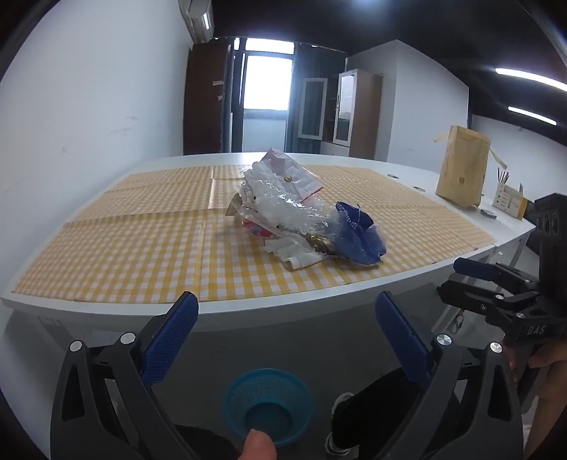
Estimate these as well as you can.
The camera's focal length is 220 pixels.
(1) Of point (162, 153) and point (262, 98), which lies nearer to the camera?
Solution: point (162, 153)
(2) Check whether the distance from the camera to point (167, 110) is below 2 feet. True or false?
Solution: false
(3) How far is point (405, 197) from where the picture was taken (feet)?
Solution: 2.2 feet
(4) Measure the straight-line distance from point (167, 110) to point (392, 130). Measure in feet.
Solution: 8.1 feet
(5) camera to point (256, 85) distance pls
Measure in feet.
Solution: 10.2 feet
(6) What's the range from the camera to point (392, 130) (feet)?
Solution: 7.3 feet
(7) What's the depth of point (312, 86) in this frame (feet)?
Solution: 9.6 feet
